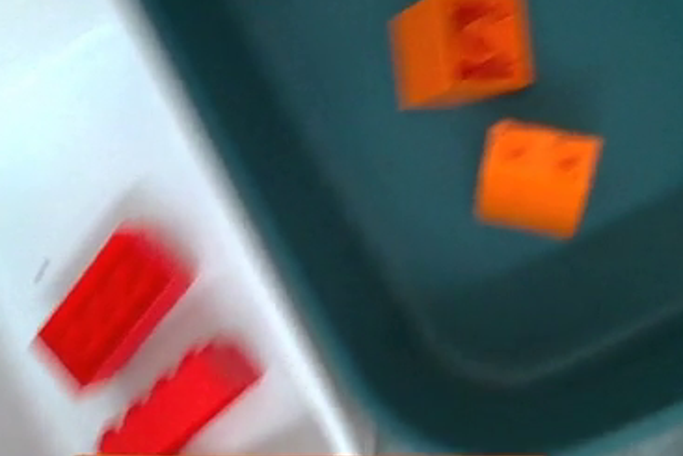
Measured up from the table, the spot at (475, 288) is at 0 cm.
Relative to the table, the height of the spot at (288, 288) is 7 cm.
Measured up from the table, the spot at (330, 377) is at 6 cm.
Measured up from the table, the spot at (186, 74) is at 6 cm.
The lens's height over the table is 27 cm.
